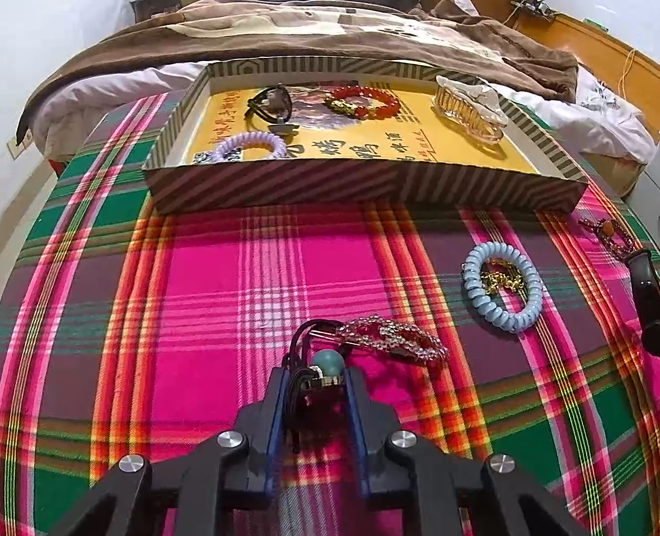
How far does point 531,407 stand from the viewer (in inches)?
4.88

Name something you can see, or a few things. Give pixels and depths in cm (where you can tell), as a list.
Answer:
- brown blanket (322, 31): 77.2 cm
- teal bead (328, 362): 11.9 cm
- blue coil tie (502, 286)
- red bead bracelet (364, 100)
- pink crystal strand (394, 338)
- lilac coil tie (251, 145)

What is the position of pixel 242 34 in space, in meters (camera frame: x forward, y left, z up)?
(0.698, 0.229, 0.640)

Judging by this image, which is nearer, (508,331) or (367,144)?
(508,331)

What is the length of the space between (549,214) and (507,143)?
0.357 feet

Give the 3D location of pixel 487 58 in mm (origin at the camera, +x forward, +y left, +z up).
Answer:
(875, -552, 745)

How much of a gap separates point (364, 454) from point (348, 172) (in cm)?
14.5

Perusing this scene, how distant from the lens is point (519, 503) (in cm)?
5.1

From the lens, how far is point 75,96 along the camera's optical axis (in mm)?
455

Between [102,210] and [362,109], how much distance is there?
0.751ft

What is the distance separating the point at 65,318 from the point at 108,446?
0.079 meters

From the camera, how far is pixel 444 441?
11.5 cm

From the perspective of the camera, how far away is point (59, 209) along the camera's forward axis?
7.42 inches

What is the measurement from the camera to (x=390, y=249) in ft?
0.587

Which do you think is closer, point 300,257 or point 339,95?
point 300,257

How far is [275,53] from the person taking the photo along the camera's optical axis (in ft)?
1.891

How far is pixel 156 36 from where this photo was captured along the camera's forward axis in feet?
1.948

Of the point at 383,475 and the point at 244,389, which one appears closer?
the point at 383,475
